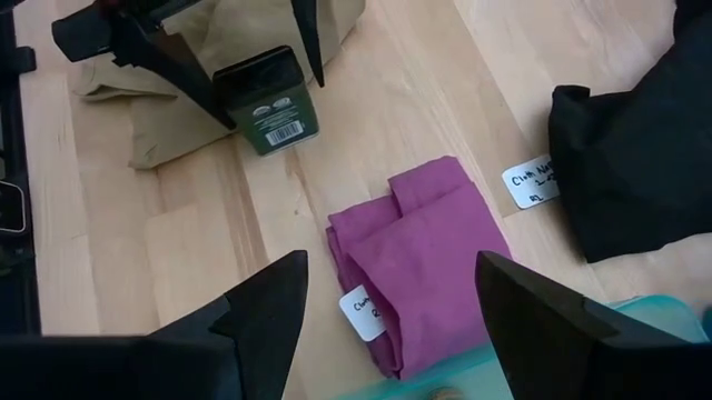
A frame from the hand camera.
In reality, the tin is 56 millimeters wide.
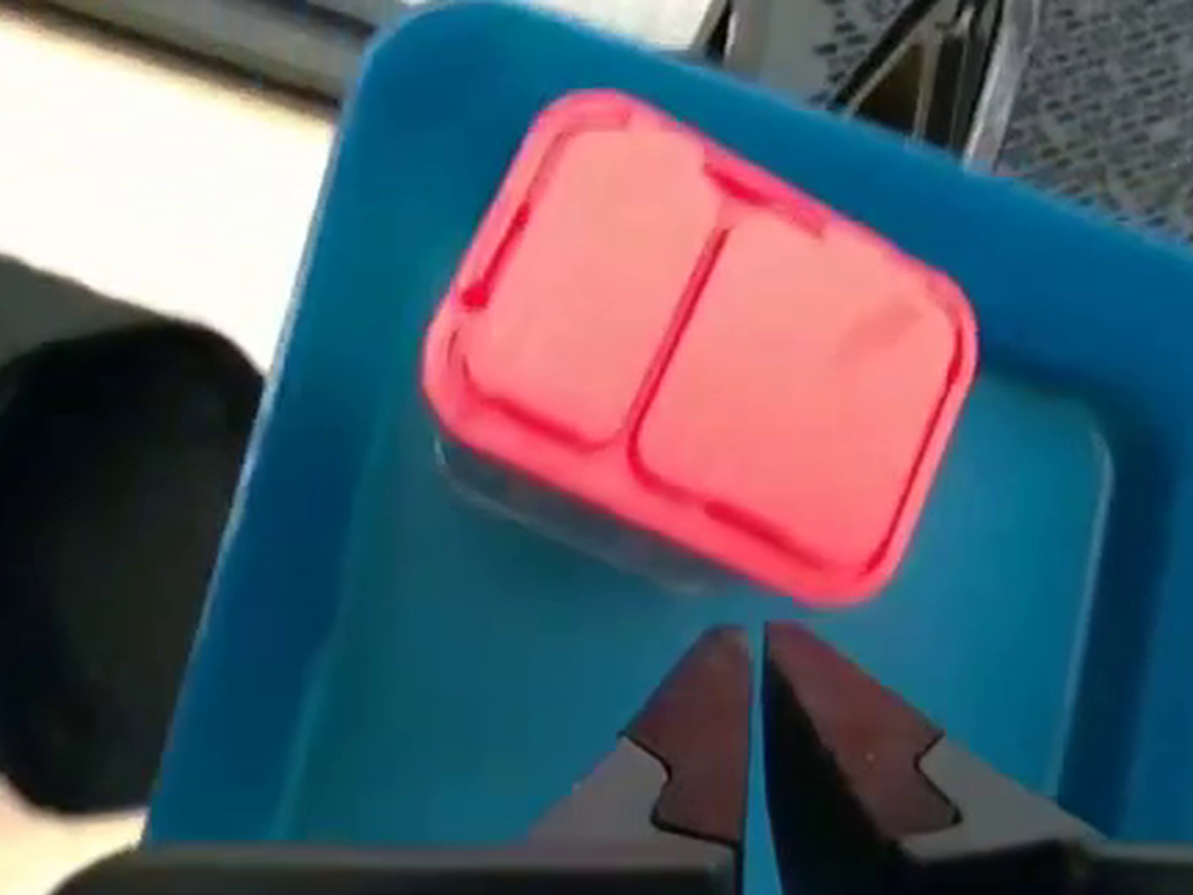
In reality, the red-lidded spice box is 63 millimeters wide.
